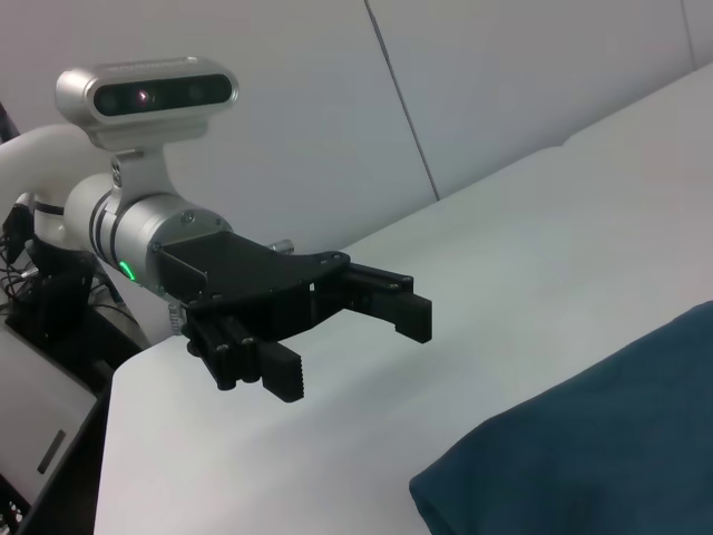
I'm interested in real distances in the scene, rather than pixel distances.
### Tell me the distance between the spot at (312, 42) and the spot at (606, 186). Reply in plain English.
Straight-line distance, the spot at (312, 42) to the spot at (606, 186): 364 mm.

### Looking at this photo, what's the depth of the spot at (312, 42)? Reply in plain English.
From the lens, the spot at (312, 42) is about 780 mm away.

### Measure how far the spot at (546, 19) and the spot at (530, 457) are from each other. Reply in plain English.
The distance of the spot at (546, 19) from the spot at (530, 457) is about 621 mm.

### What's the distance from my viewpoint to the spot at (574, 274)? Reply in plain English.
The camera sees the spot at (574, 274) at a depth of 565 mm.

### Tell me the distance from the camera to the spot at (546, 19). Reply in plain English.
From the viewpoint of this photo, the spot at (546, 19) is 836 mm away.

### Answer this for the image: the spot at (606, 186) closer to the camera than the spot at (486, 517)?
No.

